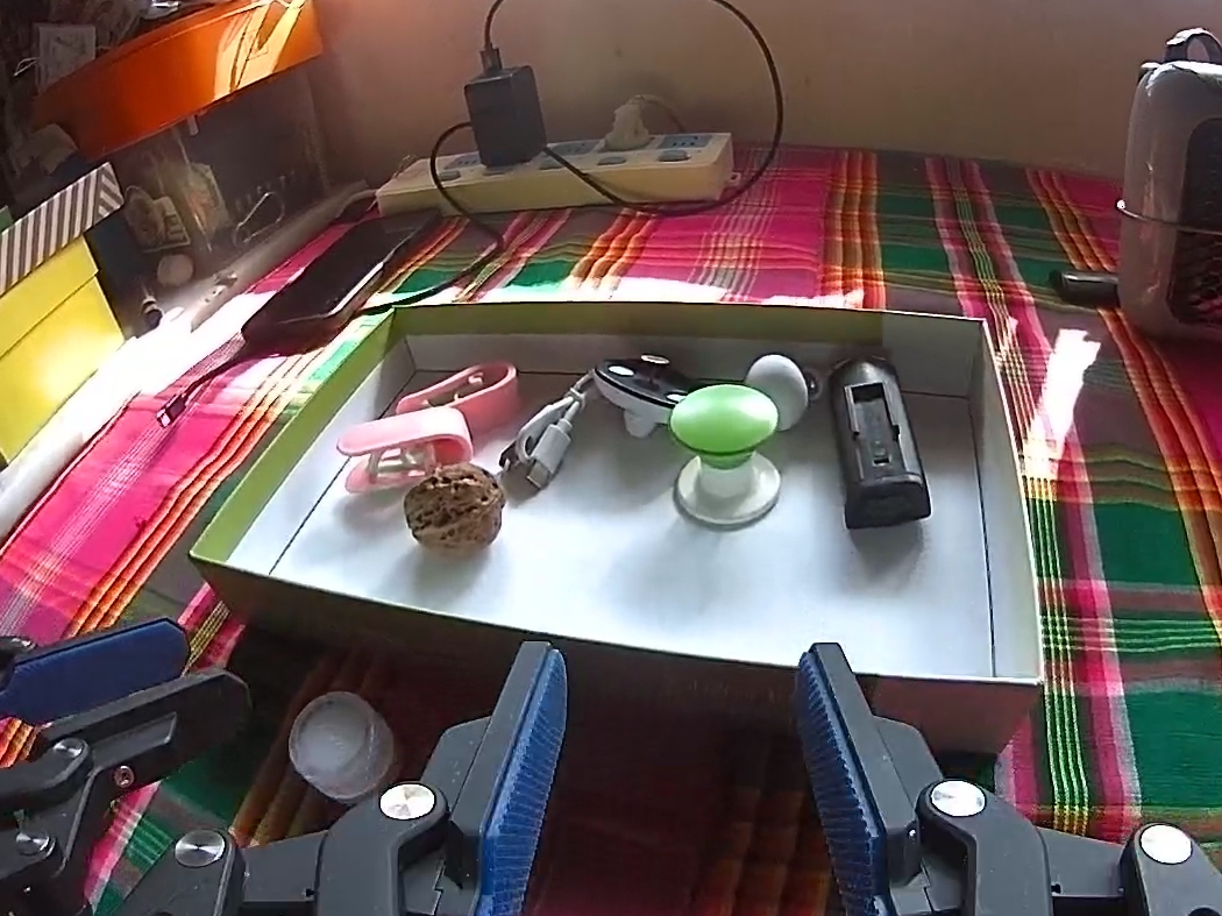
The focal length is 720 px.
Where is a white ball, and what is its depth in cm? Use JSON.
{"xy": [779, 378], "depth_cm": 23.9}
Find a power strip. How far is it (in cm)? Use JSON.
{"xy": [681, 168], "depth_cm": 41.5}
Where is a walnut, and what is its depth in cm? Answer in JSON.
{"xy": [455, 509], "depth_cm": 21.1}
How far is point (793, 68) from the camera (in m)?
0.462
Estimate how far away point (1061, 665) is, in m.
0.173
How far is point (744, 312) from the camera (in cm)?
25.4
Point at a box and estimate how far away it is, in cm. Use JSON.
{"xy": [688, 615], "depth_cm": 20.1}
